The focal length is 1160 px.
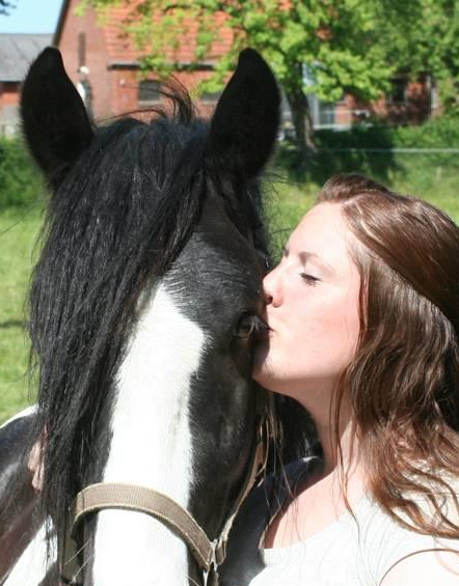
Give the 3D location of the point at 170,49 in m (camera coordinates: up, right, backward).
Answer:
(5.97, -1.43, -28.41)

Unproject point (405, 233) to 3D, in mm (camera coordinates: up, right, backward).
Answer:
(74, 221, -1452)

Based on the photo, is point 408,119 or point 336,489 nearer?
point 336,489

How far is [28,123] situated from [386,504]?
766 mm

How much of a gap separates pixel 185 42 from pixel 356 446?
28.4 m

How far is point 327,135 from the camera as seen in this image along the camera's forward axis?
29314mm

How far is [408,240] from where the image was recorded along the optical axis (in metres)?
1.45

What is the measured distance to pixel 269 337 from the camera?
1506mm

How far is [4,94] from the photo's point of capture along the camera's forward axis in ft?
161

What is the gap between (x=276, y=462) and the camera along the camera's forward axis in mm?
1725

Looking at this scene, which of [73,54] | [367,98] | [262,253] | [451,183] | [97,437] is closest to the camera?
[97,437]

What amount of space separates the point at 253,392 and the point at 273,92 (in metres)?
0.45

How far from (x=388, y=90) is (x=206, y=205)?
28475 mm

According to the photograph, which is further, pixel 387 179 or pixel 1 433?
pixel 387 179

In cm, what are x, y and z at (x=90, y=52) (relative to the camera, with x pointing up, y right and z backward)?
(771, -443, -3719)

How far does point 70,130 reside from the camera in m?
1.70

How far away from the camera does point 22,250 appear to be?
1695 centimetres

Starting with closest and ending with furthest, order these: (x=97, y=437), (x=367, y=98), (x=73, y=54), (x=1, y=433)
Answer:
(x=97, y=437) → (x=1, y=433) → (x=367, y=98) → (x=73, y=54)

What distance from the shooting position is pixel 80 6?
98.3 ft

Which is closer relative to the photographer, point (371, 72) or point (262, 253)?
point (262, 253)

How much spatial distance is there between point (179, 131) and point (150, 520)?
0.63m

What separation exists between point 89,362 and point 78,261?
0.16 meters

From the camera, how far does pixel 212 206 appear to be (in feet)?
5.35
